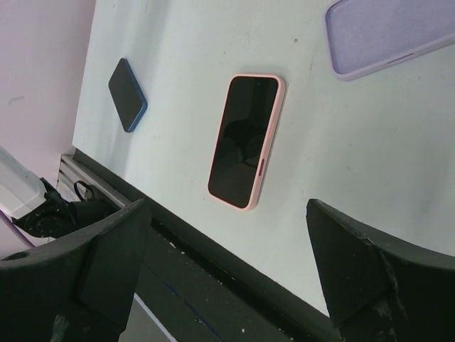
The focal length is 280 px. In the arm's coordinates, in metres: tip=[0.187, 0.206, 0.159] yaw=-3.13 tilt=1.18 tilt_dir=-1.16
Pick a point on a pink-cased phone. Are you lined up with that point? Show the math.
Pink-cased phone: pixel (264, 156)
Going straight down, the gripper lands at: (336, 206)
Error right in the image ~ -0.069 m
Error up in the image ~ 0.054 m
Image right, in the arm's axes = (cos(yaw), sin(yaw)) = (cos(-3.13), sin(-3.13)) = (-1.000, -0.012)
Image up, in the arm's axes = (-sin(yaw), cos(yaw)) = (0.012, -1.000)
Move = error right * image right + error up * image up = -0.069 * (-1.000, -0.012) + 0.054 * (0.012, -1.000) = (0.070, -0.053) m
New position = tip + move = (0.187, 0.206) + (0.070, -0.053) = (0.257, 0.153) m
Length of the move = sqrt(0.070**2 + (-0.053)**2) = 0.088 m
Lined up (within 0.02 m)? 0.088 >= 0.02, so no
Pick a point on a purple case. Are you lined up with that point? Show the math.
Purple case: pixel (373, 35)
Going straight down, the gripper lands at: (336, 206)
Error right in the image ~ 0.045 m
Error up in the image ~ 0.143 m
Image right, in the arm's axes = (cos(yaw), sin(yaw)) = (cos(-3.13), sin(-3.13)) = (-1.000, -0.012)
Image up, in the arm's axes = (-sin(yaw), cos(yaw)) = (0.012, -1.000)
Move = error right * image right + error up * image up = 0.045 * (-1.000, -0.012) + 0.143 * (0.012, -1.000) = (-0.043, -0.144) m
New position = tip + move = (0.187, 0.206) + (-0.043, -0.144) = (0.144, 0.062) m
Length of the move = sqrt((-0.043)**2 + (-0.144)**2) = 0.150 m
Lined up (within 0.02 m)? 0.150 >= 0.02, so no
